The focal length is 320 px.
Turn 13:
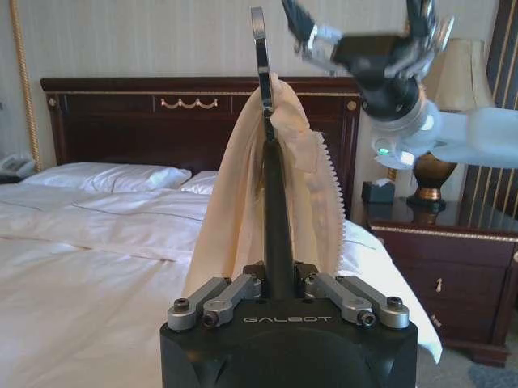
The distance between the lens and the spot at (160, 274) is 0.79 meters.
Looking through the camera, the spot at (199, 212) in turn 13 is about 1.08 meters away.
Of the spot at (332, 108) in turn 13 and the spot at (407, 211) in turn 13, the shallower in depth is the spot at (407, 211) in turn 13.
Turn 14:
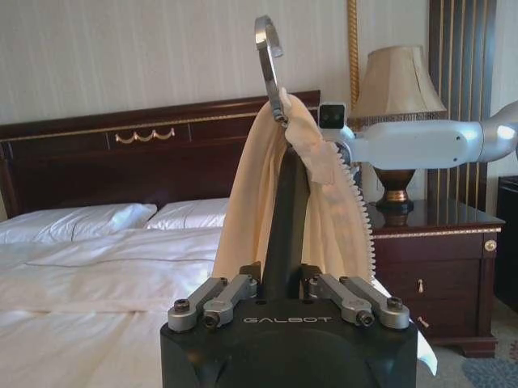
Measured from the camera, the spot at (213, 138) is 1.75 meters away.
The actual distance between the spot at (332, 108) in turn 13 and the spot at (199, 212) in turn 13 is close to 1.00 meters.
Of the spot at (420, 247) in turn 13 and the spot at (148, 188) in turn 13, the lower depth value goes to the spot at (420, 247) in turn 13.
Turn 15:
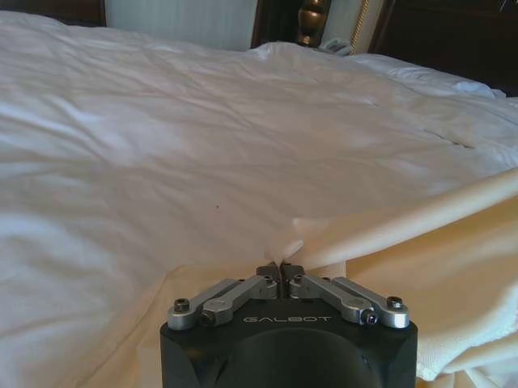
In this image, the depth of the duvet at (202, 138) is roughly 0.52 meters.
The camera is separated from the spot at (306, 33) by 2.47 meters.
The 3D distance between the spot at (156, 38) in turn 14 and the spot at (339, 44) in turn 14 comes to 0.98 meters.
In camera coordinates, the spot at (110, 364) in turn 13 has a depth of 0.51 meters.
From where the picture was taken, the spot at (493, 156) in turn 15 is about 0.72 meters away.
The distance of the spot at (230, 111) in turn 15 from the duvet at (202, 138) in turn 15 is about 0.17 meters.
